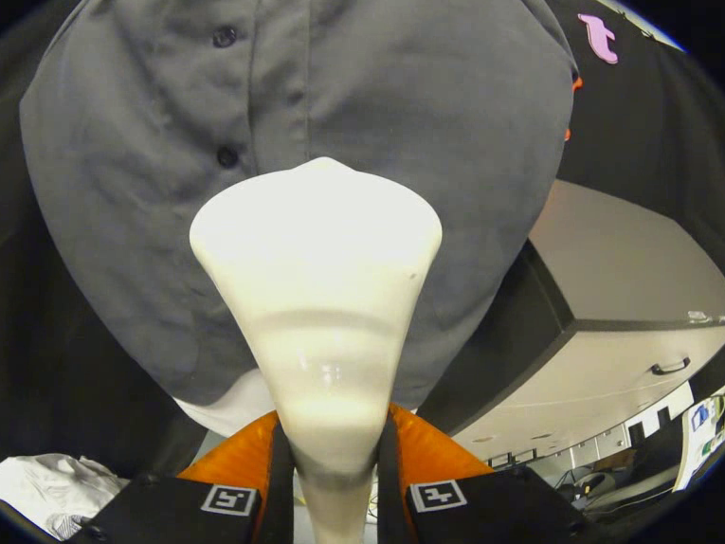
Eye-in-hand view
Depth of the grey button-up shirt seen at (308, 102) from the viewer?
151 millimetres.
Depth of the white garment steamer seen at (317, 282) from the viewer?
113 millimetres.
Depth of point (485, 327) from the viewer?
292 millimetres.
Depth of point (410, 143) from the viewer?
169 millimetres.
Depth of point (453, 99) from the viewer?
151 millimetres.
